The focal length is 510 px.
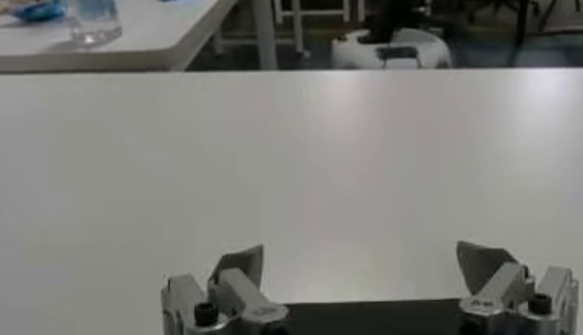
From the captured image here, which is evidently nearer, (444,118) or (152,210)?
(152,210)

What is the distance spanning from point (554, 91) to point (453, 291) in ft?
1.083

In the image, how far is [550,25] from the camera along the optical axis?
3.289 meters

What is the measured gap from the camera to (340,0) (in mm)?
4049

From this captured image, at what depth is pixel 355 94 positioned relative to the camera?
53.5cm

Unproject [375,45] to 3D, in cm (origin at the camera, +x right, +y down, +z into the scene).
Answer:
(39.0, -56.1, 231.2)

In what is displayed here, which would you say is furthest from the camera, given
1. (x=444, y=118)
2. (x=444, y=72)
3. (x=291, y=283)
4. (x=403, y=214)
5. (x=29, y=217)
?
(x=444, y=72)

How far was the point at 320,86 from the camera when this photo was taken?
1.832ft

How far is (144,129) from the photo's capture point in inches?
19.74

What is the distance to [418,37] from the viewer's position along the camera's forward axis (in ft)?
7.955

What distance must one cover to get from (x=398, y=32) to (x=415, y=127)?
212.3 cm

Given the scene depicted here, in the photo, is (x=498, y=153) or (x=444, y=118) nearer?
(x=498, y=153)

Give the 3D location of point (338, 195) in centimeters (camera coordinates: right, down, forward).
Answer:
(3.6, 2.0, 37.5)

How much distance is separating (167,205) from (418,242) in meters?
0.184

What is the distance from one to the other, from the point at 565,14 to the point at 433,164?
3.773 m

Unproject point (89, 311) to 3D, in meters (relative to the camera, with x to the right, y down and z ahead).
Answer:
(-0.111, 0.080, 0.302)

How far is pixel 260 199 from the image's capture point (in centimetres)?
38.2

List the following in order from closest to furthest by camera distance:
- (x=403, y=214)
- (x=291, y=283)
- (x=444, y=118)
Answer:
(x=291, y=283) → (x=403, y=214) → (x=444, y=118)

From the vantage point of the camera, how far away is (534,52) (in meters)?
2.887

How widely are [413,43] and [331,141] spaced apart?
80.30 inches

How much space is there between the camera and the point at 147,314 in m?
0.294

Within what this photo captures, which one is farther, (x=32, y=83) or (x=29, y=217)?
(x=32, y=83)

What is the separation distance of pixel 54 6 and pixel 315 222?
751 mm
